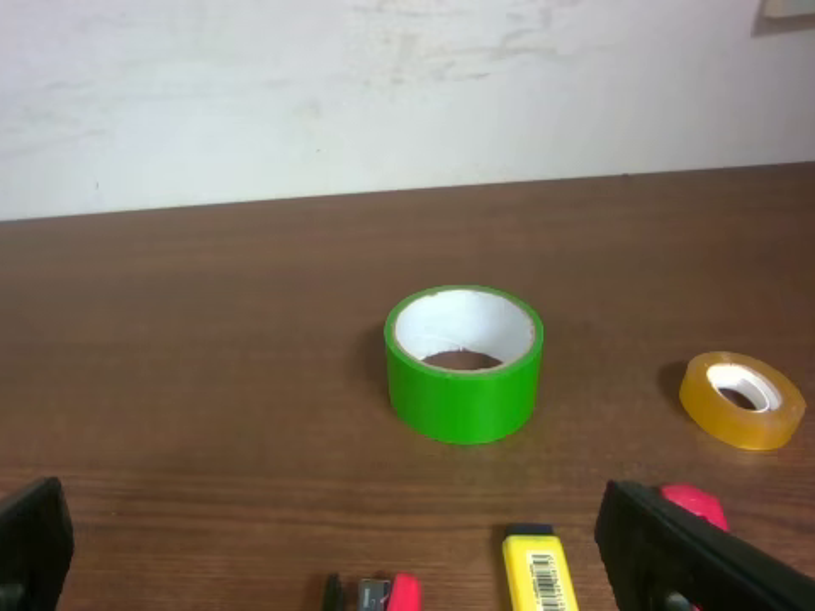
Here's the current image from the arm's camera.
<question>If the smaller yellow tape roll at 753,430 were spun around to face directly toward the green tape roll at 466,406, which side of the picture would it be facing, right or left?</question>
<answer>left</answer>
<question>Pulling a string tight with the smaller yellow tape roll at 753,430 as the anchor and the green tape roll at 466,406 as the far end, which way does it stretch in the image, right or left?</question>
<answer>left</answer>
